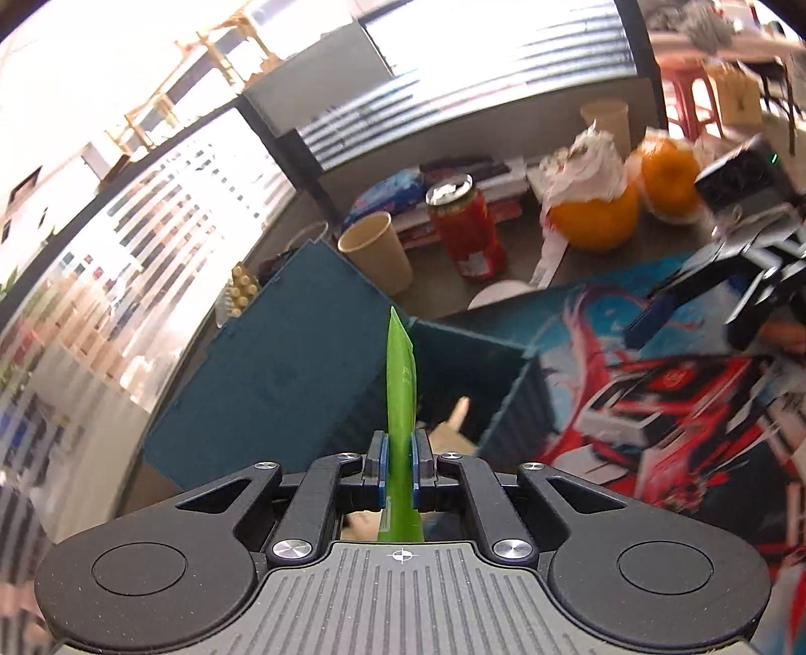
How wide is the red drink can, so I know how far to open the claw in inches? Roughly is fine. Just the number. 3
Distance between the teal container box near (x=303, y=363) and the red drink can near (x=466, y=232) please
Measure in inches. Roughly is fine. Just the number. 9
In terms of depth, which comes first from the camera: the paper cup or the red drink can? red drink can
